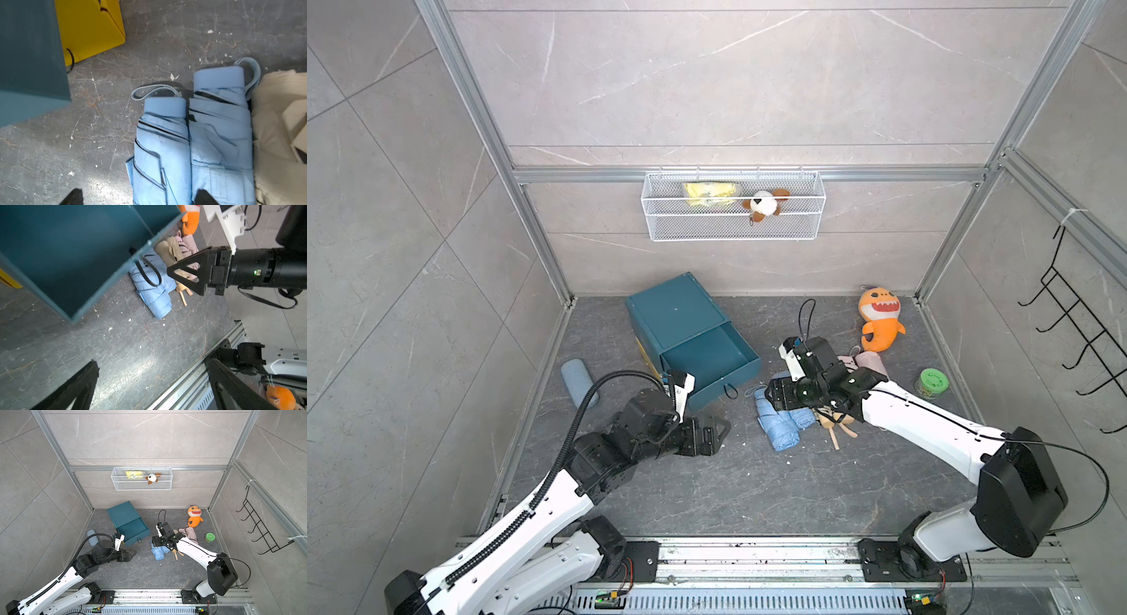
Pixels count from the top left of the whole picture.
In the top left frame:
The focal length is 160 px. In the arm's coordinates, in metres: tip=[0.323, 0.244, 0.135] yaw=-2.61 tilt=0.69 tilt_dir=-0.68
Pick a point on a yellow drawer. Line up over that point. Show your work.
Yellow drawer: at (86, 10)
Spot straight below the gripper: (168, 169)
Offset right in the picture ~ -0.077 m
Offset up in the picture ~ 0.157 m
Picture right, in the arm's axes = (cos(yaw), sin(yaw)) = (cos(-2.61), sin(-2.61)) = (-0.862, -0.507)
Picture up, in the arm's axes = (-sin(yaw), cos(yaw)) = (0.507, -0.862)
Move = offset right * picture right + offset up * picture up = -0.077 * (-0.862, -0.507) + 0.157 * (0.507, -0.862) = (0.146, -0.096) m
New position = tip + move = (0.323, 0.244) + (0.146, -0.096) = (0.469, 0.148) m
Distance to move = sqrt(0.146**2 + (-0.096)**2) = 0.175 m
Already lined up (within 0.02 m)? 0.175 >= 0.02, so no
